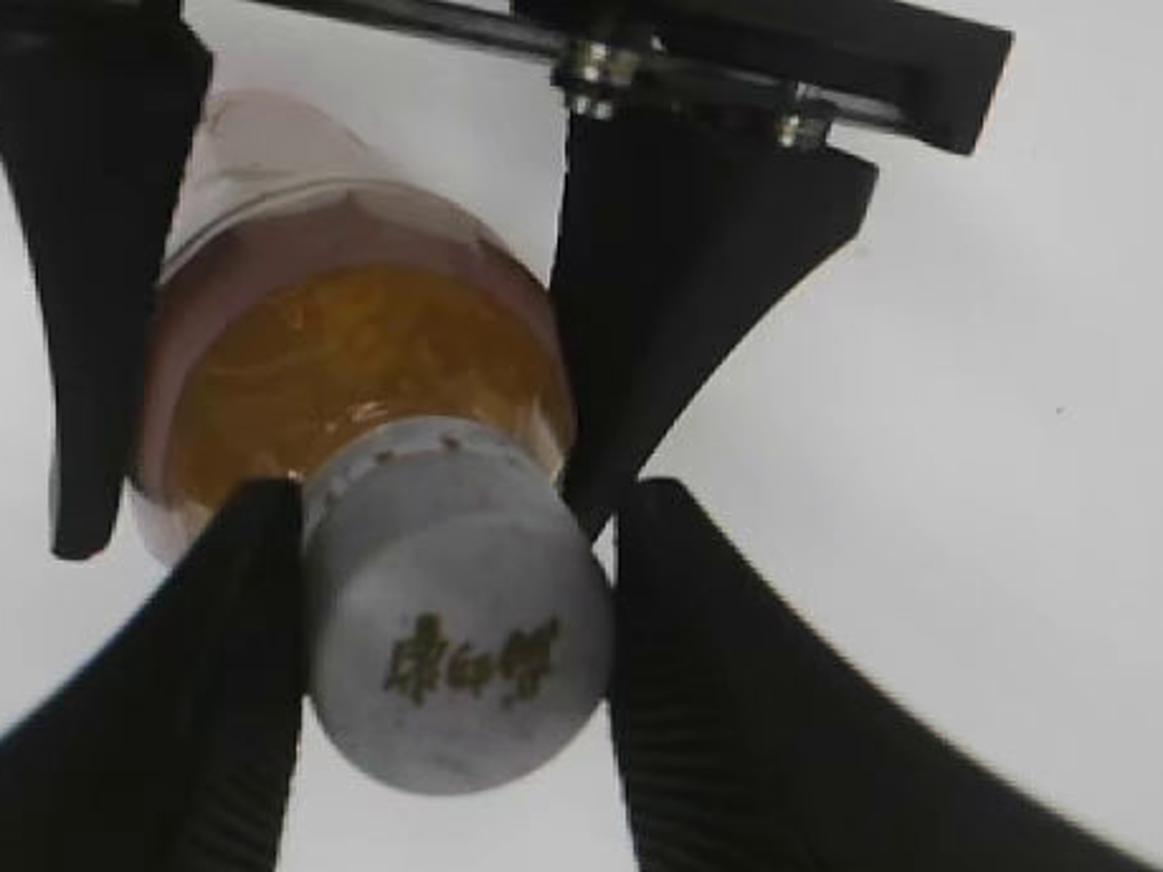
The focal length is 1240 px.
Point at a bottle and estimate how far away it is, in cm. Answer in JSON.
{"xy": [353, 346], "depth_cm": 14.3}
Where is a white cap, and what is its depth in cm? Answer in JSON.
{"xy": [459, 624], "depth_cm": 10.8}
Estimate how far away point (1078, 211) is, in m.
0.366
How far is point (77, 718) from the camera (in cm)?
7.9
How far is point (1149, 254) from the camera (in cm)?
37.5
